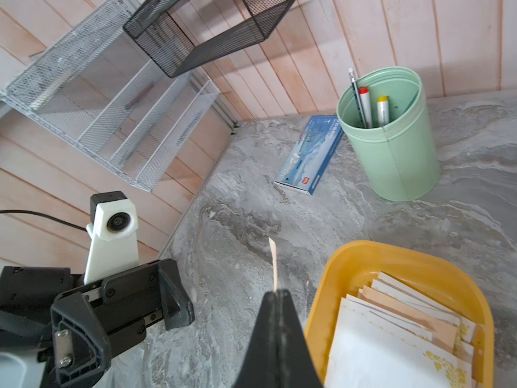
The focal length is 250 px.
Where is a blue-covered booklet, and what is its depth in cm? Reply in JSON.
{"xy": [298, 175], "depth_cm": 53.2}
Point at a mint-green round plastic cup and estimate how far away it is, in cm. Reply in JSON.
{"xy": [394, 149], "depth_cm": 31.2}
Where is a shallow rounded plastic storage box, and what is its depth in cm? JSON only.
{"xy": [357, 262], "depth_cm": 34.0}
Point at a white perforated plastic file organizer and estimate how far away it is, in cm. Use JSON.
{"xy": [94, 91], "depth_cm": 56.6}
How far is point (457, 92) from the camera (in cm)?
44.9
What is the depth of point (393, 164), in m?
0.332
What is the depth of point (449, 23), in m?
0.382
